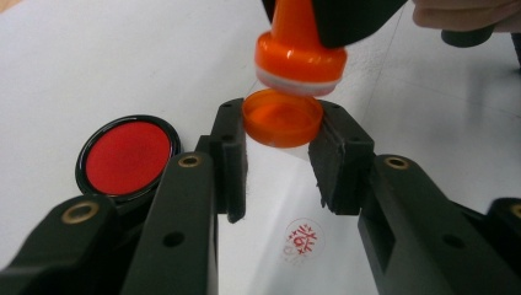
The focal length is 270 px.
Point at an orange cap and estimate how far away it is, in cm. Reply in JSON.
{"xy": [283, 116], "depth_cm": 10.6}
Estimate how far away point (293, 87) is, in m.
0.10
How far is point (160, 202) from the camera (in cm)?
6.3
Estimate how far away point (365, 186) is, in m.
0.08
